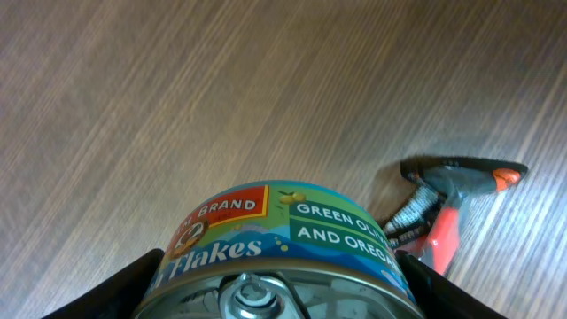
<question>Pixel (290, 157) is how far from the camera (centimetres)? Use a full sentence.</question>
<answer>The camera is separated from pixel (290, 157) by 21.1 cm.</answer>
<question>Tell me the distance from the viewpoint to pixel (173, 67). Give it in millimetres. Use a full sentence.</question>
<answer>Pixel (173, 67) is at a depth of 215 mm.</answer>
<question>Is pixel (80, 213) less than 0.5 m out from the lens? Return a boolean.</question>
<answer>True</answer>
